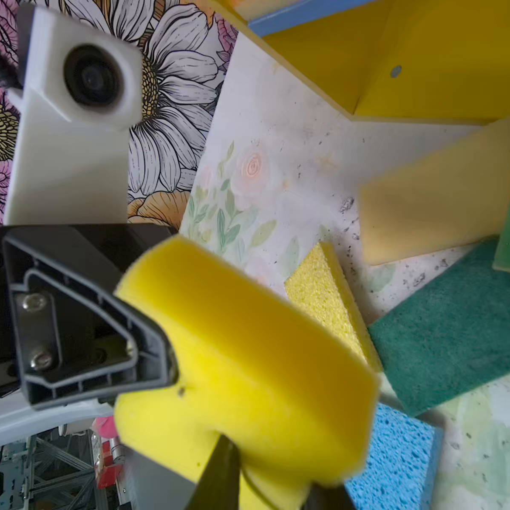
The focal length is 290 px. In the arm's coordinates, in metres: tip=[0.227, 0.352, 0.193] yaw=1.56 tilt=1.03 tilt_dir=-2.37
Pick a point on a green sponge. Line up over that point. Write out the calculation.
Green sponge: at (481, 323)
Going straight down, the gripper lands at: (441, 376)
Error right in the picture ≈ 0.027 m
Error up in the picture ≈ 0.033 m
Picture right, in the arm's axes = (cos(yaw), sin(yaw)) = (cos(1.56), sin(1.56)) = (0.011, 1.000)
Picture up, in the arm's axes = (-sin(yaw), cos(yaw)) = (-1.000, 0.011)
Move = error right × picture right + error up × picture up = 0.027 × (0.011, 1.000) + 0.033 × (-1.000, 0.011) = (-0.033, 0.027) m
Target = tip + move = (0.227, 0.352) + (-0.033, 0.027) = (0.194, 0.379) m
Length of the move = √((-0.033)² + 0.027²) = 0.043 m
Lined up already (within 0.02 m)? 0.043 ≥ 0.02, so no
